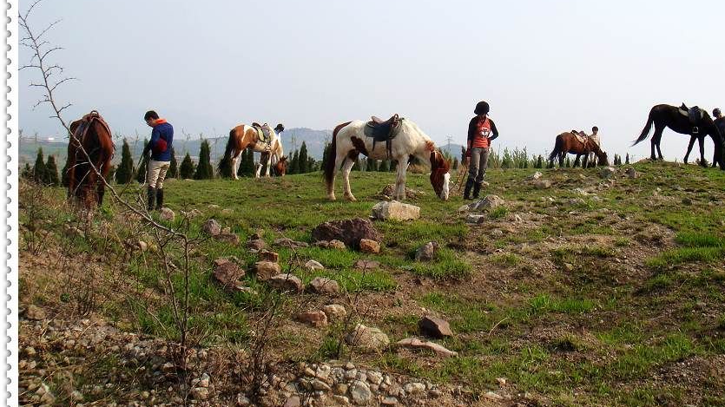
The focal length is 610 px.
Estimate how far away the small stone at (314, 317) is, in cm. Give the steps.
Opposite edges: (296, 318), (327, 319)
Physical span ~ 31.4 cm
Apparent span = sqrt((327 - 296)**2 + (319 - 318)**2) = 31 px
Distance from the camera = focal length * physical span / apparent span = 610 * 31.4 / 31 = 617.9 cm
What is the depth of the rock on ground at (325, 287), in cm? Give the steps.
Opposite edges: (307, 285), (340, 289)
Physical span ~ 37.7 cm
Apparent span = sqrt((340 - 307)**2 + (289 - 285)**2) = 33 px
Distance from the camera = focal length * physical span / apparent span = 610 * 37.7 / 33 = 696.9 cm
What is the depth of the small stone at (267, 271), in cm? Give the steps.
Opposite edges: (253, 269), (281, 269)
Physical span ~ 33.0 cm
Apparent span = 281 - 253 = 28 px
Distance from the camera = focal length * physical span / apparent span = 610 * 33.0 / 28 = 718.9 cm
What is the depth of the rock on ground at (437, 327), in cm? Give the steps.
Opposite edges: (417, 324), (452, 332)
Physical span ~ 36.8 cm
Apparent span = sqrt((452 - 417)**2 + (332 - 324)**2) = 36 px
Distance from the camera = focal length * physical span / apparent span = 610 * 36.8 / 36 = 623.6 cm
